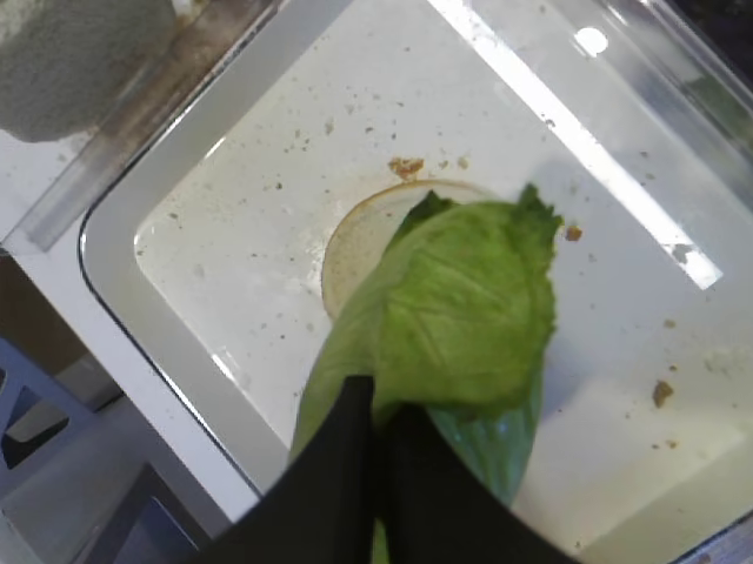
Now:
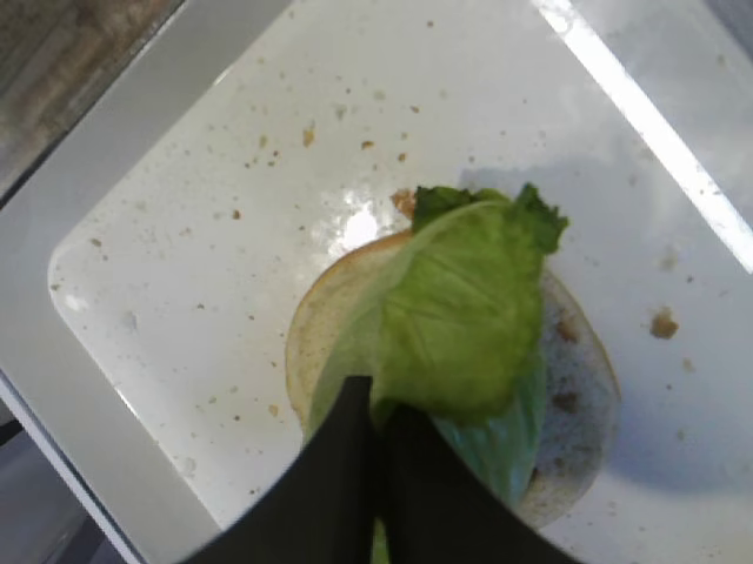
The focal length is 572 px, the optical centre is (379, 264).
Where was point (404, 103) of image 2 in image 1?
[393, 101]
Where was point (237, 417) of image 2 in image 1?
[282, 336]
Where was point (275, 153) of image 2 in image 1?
[307, 140]
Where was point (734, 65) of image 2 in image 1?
[596, 63]
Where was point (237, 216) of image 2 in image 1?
[279, 187]
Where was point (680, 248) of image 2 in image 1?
[576, 180]
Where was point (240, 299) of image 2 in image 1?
[283, 246]
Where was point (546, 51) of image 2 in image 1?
[482, 62]
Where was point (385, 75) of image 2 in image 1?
[379, 84]
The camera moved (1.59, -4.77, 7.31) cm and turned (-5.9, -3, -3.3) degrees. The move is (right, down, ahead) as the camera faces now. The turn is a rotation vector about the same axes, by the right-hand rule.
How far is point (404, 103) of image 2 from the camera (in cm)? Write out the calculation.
Match in image 1: (393, 101)
Lens distortion: small
Corrected for the turn = (393, 101) rotated by (5.9, 3, 3.3) degrees = (436, 37)
Shift in y = 37 − 103 = -66 px
Pixels from centre = 37 − 264 = -227 px
Depth = (focal length × move down − pixels from centre × move ahead) / shift = (572 × (-4.77) − (-227) × 7.31) / (-66) = (-2728.44 − (-1659.37)) / (-66) = -1069.07 / (-66) = 16.2 cm
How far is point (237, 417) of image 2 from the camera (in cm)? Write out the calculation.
Match in image 1: (282, 336)
Lens distortion: small
Corrected for the turn = (282, 336) rotated by (5.9, 3, 3.3) degrees = (311, 272)
Shift in y = 272 − 417 = -145 px
Pixels from centre = 272 − 264 = 8 px
Depth = (focal length × move down − pixels from centre × move ahead) / shift = (572 × (-4.77) − 8 × 7.31) / (-145) = (-2728.44 − 58.48) / (-145) = -2786.92 / (-145) = 19.2 cm
